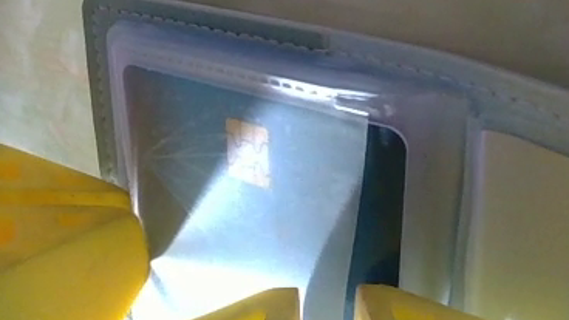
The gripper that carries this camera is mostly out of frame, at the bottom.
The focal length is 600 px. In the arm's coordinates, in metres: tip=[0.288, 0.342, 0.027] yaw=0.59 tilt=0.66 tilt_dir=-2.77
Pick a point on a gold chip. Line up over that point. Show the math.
Gold chip: pixel (248, 152)
Going straight down, the gripper lands at: (344, 302)
Offset right in the image ≈ -0.018 m
Offset up in the image ≈ 0.022 m
Image right, in the arm's axes = (cos(yaw), sin(yaw)) = (cos(0.59), sin(0.59)) = (0.831, 0.556)
Image up, in the arm's axes = (-sin(yaw), cos(yaw)) = (-0.556, 0.831)
Move = offset right × image right + offset up × image up = -0.018 × (0.831, 0.556) + 0.022 × (-0.556, 0.831) = (-0.027, 0.008) m
New position = tip + move = (0.288, 0.342) + (-0.027, 0.008) = (0.261, 0.350) m
Distance to move = √((-0.027)² + 0.008²) = 0.028 m
Lined up before moving (within 0.02 m)? 0.028 ≥ 0.02, so no
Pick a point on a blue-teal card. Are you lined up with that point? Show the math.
Blue-teal card: pixel (238, 217)
Going straight down, the gripper lands at: (344, 302)
Offset right in the image ≈ -0.022 m
Offset up in the image ≈ 0.009 m
Image right, in the arm's axes = (cos(yaw), sin(yaw)) = (cos(0.59), sin(0.59)) = (0.831, 0.556)
Image up, in the arm's axes = (-sin(yaw), cos(yaw)) = (-0.556, 0.831)
Move = offset right × image right + offset up × image up = -0.022 × (0.831, 0.556) + 0.009 × (-0.556, 0.831) = (-0.023, -0.005) m
New position = tip + move = (0.288, 0.342) + (-0.023, -0.005) = (0.265, 0.337) m
Distance to move = √((-0.023)² + (-0.005)²) = 0.024 m
Lined up (within 0.02 m)? 0.024 ≥ 0.02, so no
